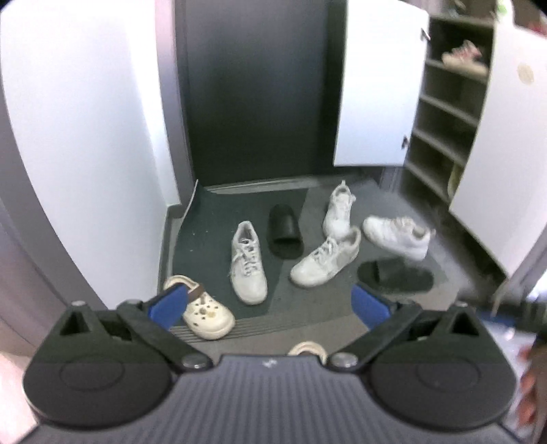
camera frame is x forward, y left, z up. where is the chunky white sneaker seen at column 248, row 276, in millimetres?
[740, 67, -146]
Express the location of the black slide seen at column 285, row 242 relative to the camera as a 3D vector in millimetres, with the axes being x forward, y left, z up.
[909, -55, -54]
